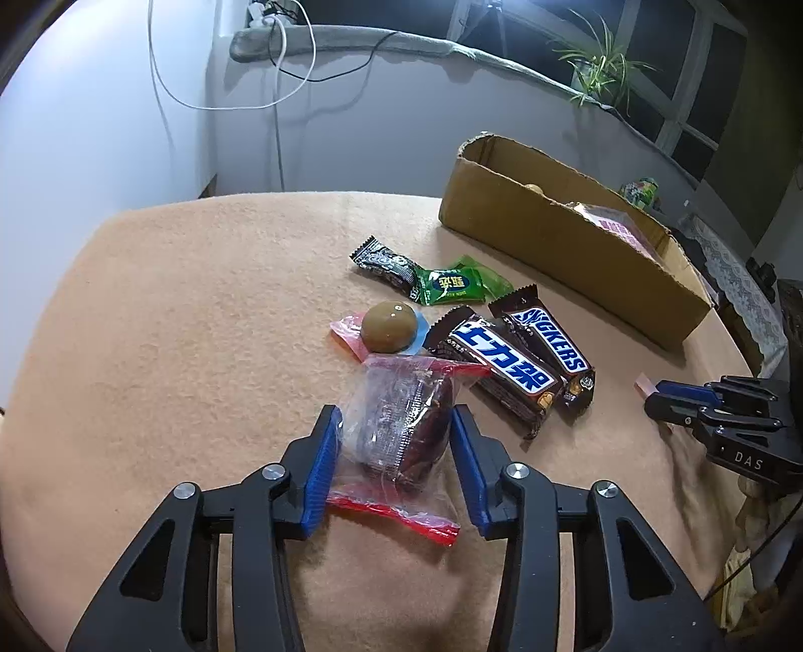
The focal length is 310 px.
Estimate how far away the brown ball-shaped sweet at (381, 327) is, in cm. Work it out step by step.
True size ~ 2.7 cm
Edges: (361, 327), (417, 327)
Apparent size = 417 - 361 = 56 px
Distance from the camera = focal length * true size / apparent size = 310 * 2.7 / 56 = 14.9 cm
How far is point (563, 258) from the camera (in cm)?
20.5
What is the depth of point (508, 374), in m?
0.13
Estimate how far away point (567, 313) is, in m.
0.20
